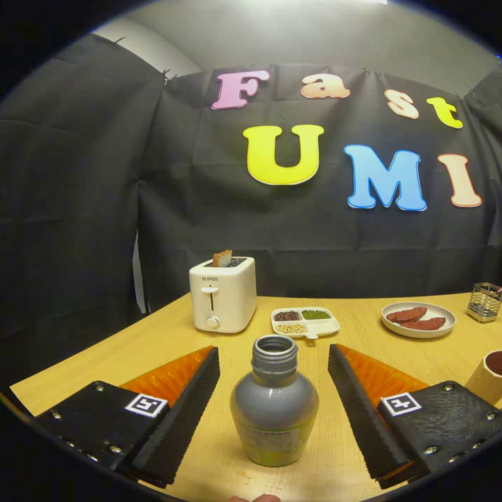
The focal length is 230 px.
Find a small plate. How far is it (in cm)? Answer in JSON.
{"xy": [434, 311], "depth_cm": 48.3}
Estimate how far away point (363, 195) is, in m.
0.742
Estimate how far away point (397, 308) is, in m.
0.532
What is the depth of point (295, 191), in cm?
75.7
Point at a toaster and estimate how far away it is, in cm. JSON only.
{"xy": [224, 284], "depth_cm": 43.6}
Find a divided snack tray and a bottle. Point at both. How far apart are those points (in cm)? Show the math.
Divided snack tray: pixel (320, 326), depth ≈ 49.1 cm
Bottle: pixel (273, 401), depth ≈ 10.9 cm
Difference across the image ≈ 12.8 cm
Depth difference = 49.1 - 10.9 = 38.2 cm
Distance = √(difference across the image² + depth difference²) = √(12.8² + 38.2²) = 40.3 cm
